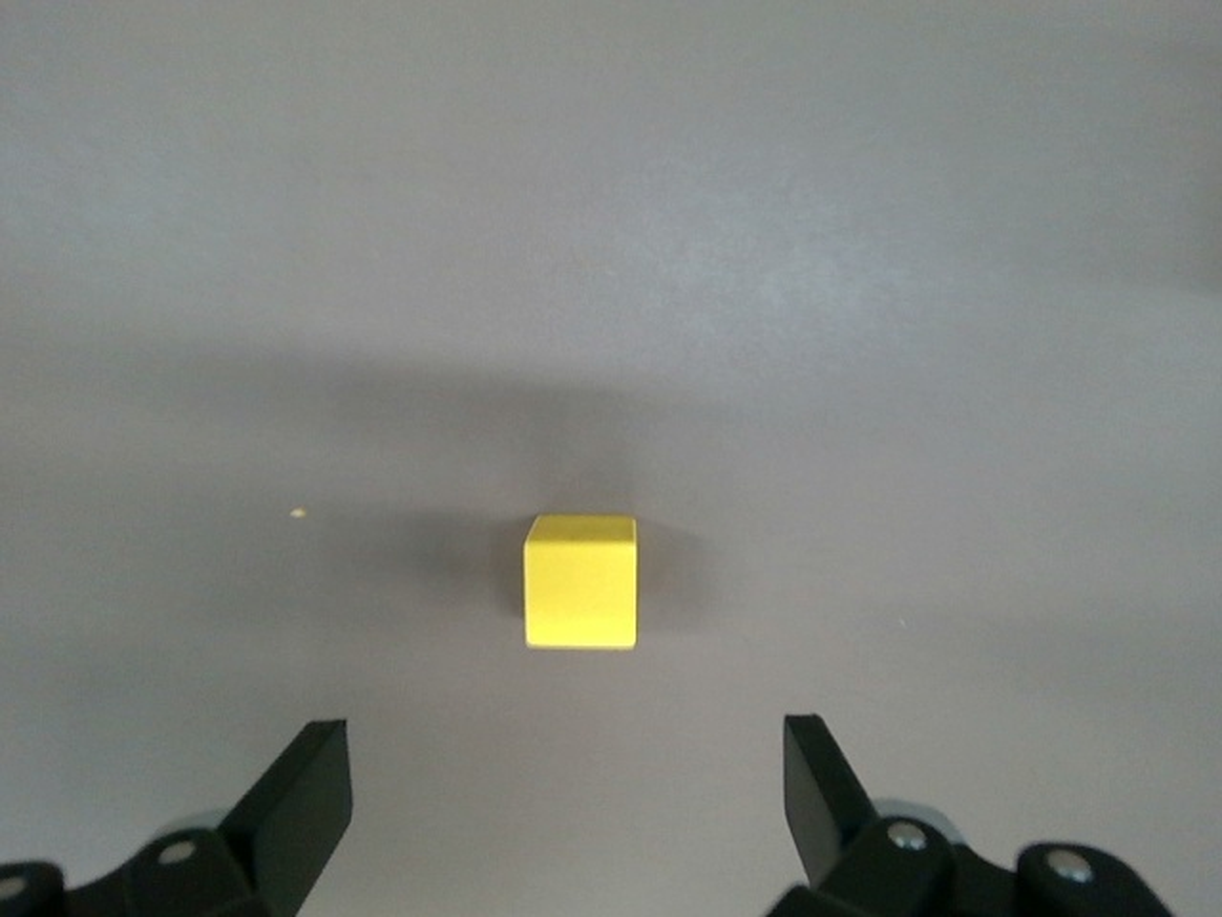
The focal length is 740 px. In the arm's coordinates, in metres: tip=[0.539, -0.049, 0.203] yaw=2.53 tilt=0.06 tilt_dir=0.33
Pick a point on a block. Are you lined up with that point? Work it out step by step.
Block: pixel (579, 581)
Where the gripper would land: (599, 543)
Gap right in the picture: about -0.009 m
Gap up in the picture: about -0.016 m
Picture right, in the arm's axes = (cos(yaw), sin(yaw)) = (cos(2.53), sin(2.53)) = (-0.819, 0.574)
Picture up, in the arm's axes = (-sin(yaw), cos(yaw)) = (-0.574, -0.819)
Move = gap right * picture right + gap up * picture up = -0.009 * (-0.819, 0.574) + (-0.016) * (-0.574, -0.819) = (0.017, 0.008) m
New position = tip + move = (0.539, -0.049) + (0.017, 0.008) = (0.556, -0.041) m
Distance to move = sqrt(0.017^2 + 0.008^2) = 0.019 m
Lined up (within 0.02 m)? 0.019 < 0.02, so yes
